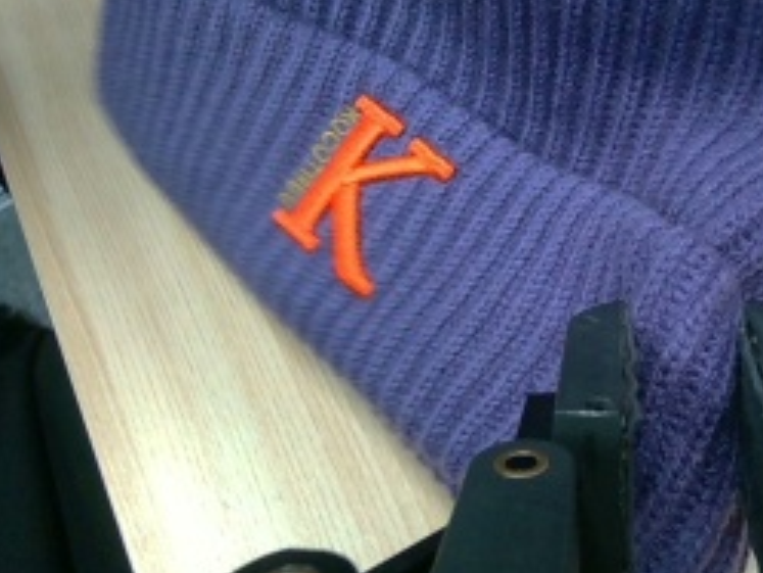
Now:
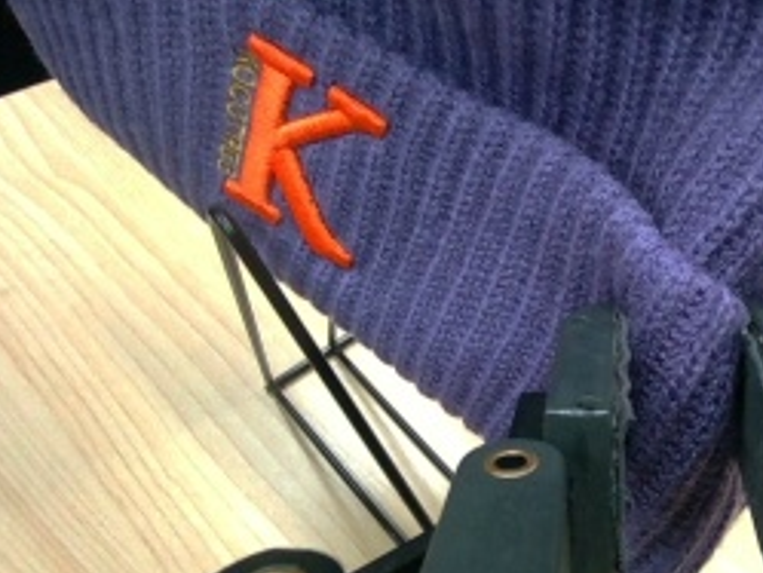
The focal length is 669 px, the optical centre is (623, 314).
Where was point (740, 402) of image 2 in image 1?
on the gripper
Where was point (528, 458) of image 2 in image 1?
on the gripper
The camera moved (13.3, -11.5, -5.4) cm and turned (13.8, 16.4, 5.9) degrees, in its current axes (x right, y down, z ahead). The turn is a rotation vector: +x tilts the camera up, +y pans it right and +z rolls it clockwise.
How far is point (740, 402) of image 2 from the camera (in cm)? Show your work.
Same point in image 1: it moves with the camera, so can't triangulate
Depth: about 9.2 cm
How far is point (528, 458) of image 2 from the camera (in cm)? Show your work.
Same point in image 1: it moves with the camera, so can't triangulate
Depth: about 6.5 cm
